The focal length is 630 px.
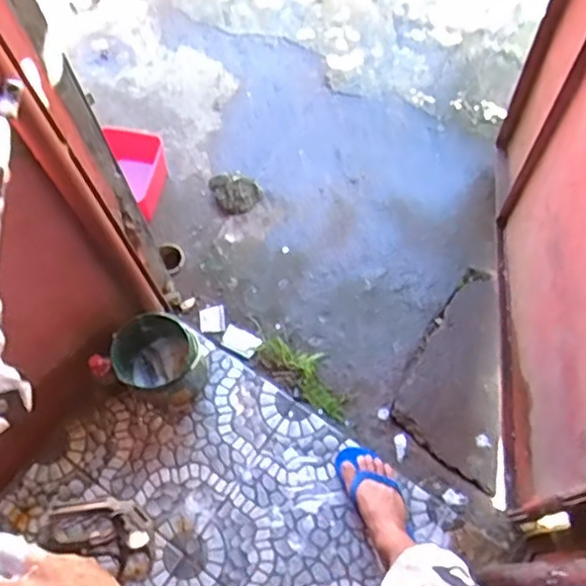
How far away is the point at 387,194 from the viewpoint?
1.741 meters

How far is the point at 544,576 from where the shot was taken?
0.958 meters

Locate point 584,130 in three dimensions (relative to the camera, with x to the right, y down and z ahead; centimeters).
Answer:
(50.3, -28.1, 108.3)

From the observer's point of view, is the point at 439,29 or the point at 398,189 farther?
the point at 439,29

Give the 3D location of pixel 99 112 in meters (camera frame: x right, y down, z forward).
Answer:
(-0.584, -0.545, 1.893)

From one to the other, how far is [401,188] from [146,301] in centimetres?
77.8

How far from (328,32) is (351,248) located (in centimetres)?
78.6

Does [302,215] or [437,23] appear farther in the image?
[437,23]

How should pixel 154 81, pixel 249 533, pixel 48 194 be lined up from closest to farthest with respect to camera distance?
pixel 48 194 < pixel 249 533 < pixel 154 81

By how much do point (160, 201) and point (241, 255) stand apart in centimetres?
28.4

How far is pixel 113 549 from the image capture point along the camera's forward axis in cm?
56.4

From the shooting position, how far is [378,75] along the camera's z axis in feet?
6.282

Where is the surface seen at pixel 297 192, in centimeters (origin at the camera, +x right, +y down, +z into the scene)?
(1.2, -28.2, 175.8)

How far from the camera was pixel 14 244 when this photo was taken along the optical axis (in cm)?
99.6

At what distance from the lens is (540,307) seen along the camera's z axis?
4.089ft

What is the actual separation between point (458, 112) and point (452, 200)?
12.68 inches

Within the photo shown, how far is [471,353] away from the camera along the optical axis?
1498 mm

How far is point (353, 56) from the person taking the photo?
76.62 inches

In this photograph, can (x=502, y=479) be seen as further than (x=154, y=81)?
No

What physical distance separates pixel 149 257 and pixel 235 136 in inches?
23.32

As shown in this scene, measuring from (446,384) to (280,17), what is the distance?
1.288m

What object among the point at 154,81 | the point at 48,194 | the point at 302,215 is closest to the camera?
the point at 48,194

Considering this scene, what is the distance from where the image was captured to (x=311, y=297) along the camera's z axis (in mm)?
1615
